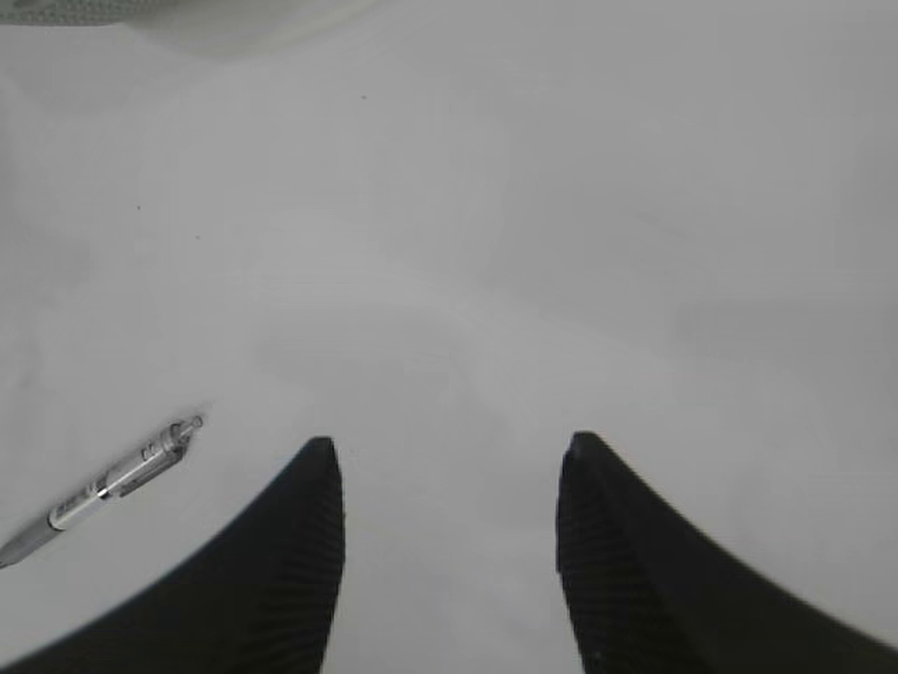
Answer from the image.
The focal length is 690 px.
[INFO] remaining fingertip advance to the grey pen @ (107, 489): 16.9 cm
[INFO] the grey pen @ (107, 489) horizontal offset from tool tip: left: 15.7 cm
